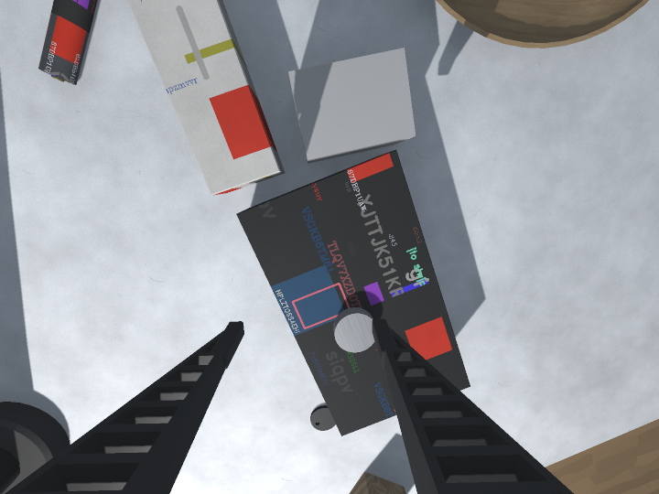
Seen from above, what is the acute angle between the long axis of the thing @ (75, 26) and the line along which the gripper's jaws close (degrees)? 65
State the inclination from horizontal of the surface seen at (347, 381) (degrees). 0
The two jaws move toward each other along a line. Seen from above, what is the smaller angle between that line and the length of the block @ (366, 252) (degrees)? 69
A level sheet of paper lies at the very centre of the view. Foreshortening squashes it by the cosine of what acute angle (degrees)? 14
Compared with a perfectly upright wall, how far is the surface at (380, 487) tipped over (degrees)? 0
